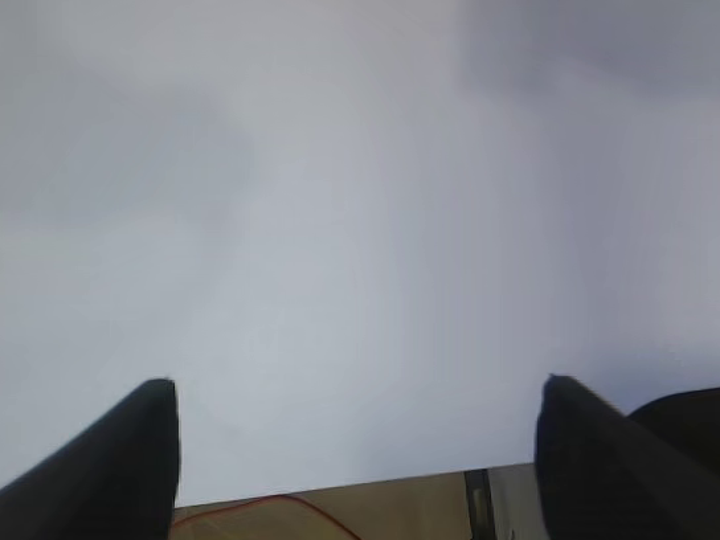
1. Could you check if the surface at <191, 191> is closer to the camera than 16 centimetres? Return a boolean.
false
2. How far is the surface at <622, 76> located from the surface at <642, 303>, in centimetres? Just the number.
10.2
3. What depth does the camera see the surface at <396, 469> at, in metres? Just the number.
0.325
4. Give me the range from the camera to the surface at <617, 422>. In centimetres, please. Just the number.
9.8
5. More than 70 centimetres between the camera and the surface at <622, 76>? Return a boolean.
false
